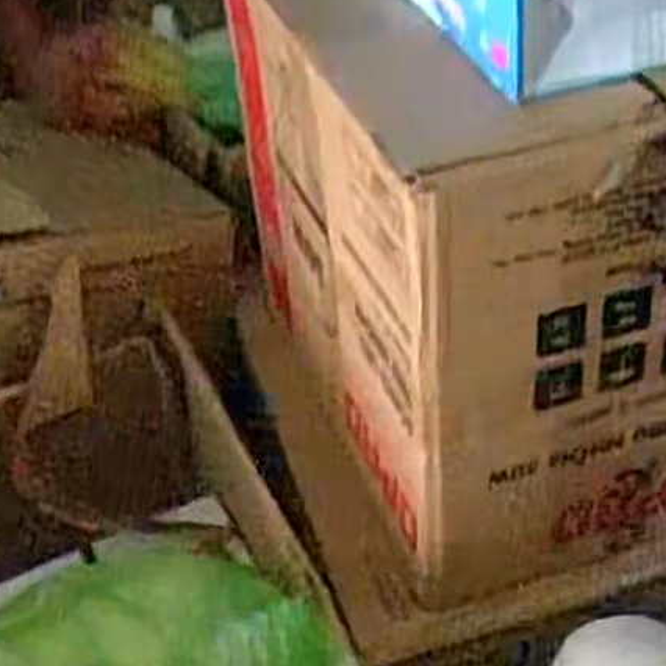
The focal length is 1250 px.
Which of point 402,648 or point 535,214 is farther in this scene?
point 402,648

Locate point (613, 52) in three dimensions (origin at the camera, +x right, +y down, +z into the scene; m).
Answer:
(0.166, -0.166, 0.734)

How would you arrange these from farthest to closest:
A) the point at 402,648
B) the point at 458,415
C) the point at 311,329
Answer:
1. the point at 311,329
2. the point at 402,648
3. the point at 458,415

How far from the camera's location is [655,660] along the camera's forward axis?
755mm

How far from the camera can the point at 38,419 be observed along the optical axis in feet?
3.565

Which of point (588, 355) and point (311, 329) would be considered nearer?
point (588, 355)

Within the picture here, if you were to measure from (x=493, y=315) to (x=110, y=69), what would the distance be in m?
0.675

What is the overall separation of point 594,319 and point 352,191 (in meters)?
0.174

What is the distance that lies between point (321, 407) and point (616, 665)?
38.7 centimetres

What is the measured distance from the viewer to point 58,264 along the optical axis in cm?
108.7

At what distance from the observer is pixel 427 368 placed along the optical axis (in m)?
0.760

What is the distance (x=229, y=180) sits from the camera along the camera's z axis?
1321mm

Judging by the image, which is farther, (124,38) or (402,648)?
(124,38)

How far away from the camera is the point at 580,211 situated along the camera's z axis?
71.2 centimetres

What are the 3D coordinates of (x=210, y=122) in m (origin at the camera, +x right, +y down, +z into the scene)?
(-0.123, -0.212, 1.277)

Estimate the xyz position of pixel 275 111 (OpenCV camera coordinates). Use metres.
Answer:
(-0.042, -0.166, 0.947)

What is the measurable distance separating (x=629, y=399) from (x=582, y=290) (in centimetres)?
11.1

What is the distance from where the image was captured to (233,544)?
42.70 inches

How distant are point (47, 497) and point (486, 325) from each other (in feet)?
1.652

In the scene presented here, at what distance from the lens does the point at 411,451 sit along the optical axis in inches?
31.91

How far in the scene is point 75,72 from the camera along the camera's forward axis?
1.315 m

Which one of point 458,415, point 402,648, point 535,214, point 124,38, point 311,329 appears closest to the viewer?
point 535,214

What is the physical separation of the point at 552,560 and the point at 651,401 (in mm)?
144
